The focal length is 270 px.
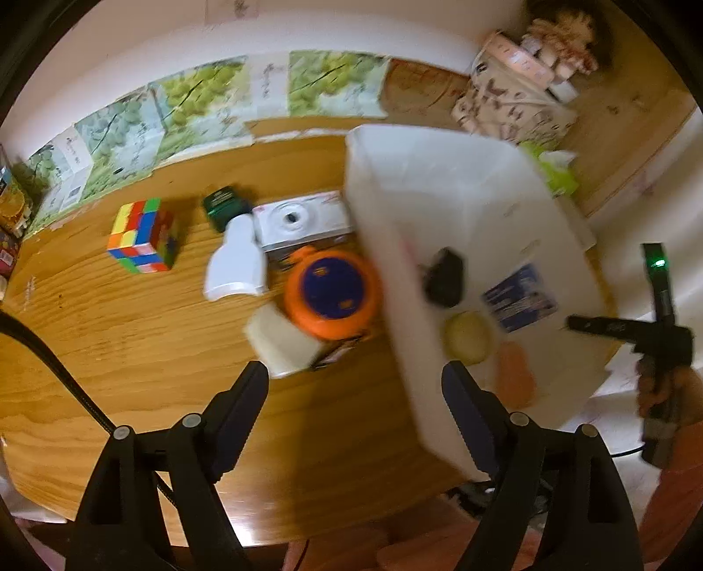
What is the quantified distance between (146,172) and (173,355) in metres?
0.27

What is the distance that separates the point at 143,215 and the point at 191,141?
0.19 metres

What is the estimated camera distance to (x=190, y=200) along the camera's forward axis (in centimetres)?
26.5

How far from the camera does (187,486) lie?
4.3cm

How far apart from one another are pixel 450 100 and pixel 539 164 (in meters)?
0.22

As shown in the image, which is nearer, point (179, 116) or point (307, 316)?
point (307, 316)

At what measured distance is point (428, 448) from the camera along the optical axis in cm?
21.0

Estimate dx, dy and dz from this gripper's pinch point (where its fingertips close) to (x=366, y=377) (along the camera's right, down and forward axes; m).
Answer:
(0.013, 0.039, 0.100)

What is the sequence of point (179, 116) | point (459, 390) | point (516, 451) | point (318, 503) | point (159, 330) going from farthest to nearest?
point (179, 116) > point (159, 330) > point (318, 503) > point (459, 390) > point (516, 451)

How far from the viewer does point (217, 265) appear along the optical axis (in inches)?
8.72

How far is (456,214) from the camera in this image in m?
0.32

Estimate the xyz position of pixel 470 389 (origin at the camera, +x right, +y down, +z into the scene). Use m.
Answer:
(0.042, 0.034, 0.085)

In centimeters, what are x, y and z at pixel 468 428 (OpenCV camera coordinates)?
(4.0, 4.7, 7.9)

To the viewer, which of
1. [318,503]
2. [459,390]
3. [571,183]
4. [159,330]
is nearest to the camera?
[459,390]

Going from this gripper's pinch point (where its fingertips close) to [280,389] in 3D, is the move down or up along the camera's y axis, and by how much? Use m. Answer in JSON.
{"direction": "down", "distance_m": 0.047}

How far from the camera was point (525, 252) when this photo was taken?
32.0cm

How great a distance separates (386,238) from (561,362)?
0.28 meters

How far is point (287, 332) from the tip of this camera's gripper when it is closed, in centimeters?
9.3

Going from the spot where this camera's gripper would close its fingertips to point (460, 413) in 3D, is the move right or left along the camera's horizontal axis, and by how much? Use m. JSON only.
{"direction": "right", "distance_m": 0.040}

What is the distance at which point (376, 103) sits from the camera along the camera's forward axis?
388 mm

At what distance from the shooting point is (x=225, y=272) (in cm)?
21.9

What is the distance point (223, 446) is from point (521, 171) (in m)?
0.41

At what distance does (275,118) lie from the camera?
1.116 feet

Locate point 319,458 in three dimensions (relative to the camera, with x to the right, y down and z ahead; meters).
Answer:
(-0.028, 0.140, 0.198)

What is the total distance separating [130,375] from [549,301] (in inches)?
15.69

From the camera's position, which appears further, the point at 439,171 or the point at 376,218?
the point at 439,171

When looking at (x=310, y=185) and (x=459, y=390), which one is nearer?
(x=459, y=390)
